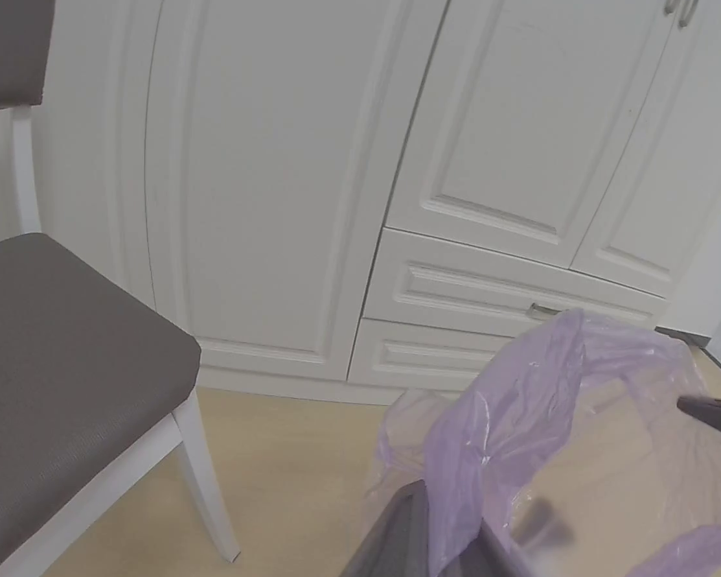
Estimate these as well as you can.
Operator: Given the spot at (148, 212) and the spot at (213, 354), return the one farther from the camera.
Robot: The spot at (213, 354).
Operator: Is the spot at (413, 117) out past 30 centimeters from the camera? Answer yes or no.
Robot: Yes
Operator: How far away does the spot at (295, 225) sit from the point where this was shot in cm?
Robot: Roughly 55.6 centimeters from the viewpoint.
Operator: Along the viewing direction, how far away is the spot at (519, 262) in cm?
Robot: Around 59.5 centimeters.
Operator: For this image, determine the depth of the spot at (635, 159). (Unit: cm)
Robot: Maybe 49.0 centimeters.
